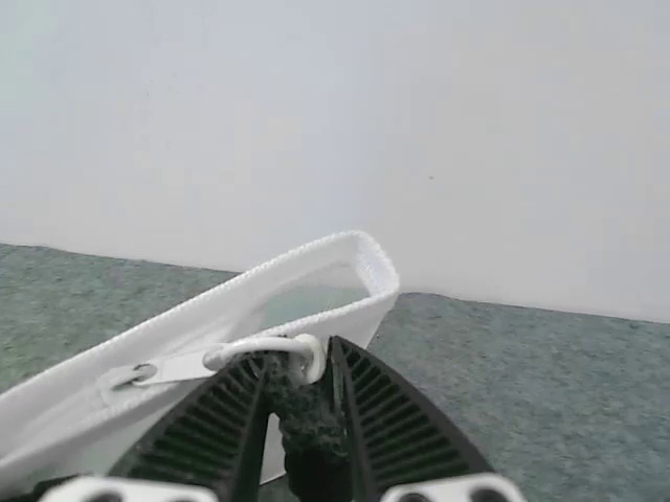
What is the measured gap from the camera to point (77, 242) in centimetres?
48.6

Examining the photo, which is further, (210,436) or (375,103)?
(375,103)

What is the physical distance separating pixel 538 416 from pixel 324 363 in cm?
27.1

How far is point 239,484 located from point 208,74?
37.8 centimetres

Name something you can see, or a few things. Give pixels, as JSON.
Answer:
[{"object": "pull ring", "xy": [265, 343]}]

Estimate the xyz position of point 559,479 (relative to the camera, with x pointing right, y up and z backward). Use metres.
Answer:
(0.135, -0.144, -0.298)

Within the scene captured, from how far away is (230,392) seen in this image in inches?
4.05

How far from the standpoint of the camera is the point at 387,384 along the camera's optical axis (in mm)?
108

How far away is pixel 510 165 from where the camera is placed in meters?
0.405

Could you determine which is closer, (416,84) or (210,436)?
(210,436)

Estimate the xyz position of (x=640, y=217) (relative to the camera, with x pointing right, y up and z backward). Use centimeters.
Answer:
(25.8, 3.0, -41.3)

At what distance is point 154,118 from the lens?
0.421m

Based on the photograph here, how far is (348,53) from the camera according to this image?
375 mm

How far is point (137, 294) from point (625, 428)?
40.6 centimetres

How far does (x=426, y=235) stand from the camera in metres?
0.452

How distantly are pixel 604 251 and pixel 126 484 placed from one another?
1.492ft

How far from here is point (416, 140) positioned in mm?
406
